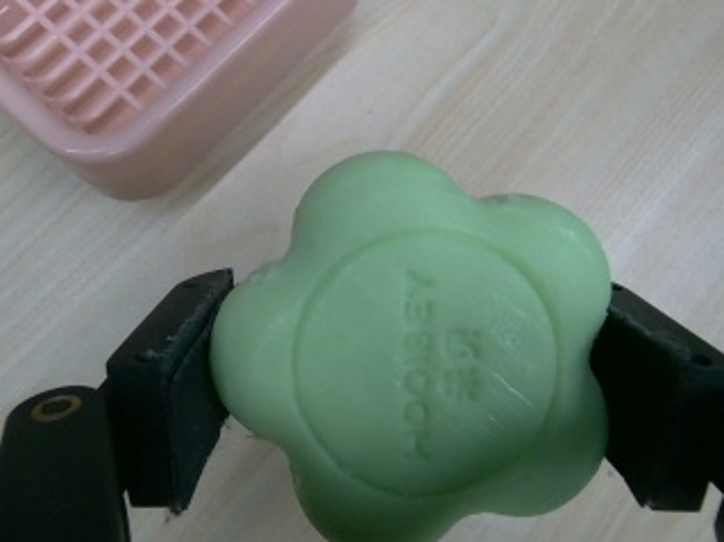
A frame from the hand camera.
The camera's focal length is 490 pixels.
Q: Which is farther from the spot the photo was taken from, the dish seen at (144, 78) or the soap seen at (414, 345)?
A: the dish
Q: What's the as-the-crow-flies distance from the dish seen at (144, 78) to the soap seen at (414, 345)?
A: around 129 mm
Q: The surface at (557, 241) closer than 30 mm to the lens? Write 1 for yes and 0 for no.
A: 0
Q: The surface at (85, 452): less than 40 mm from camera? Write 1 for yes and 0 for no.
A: 0
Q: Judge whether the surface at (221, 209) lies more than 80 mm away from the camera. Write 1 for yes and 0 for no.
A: 1
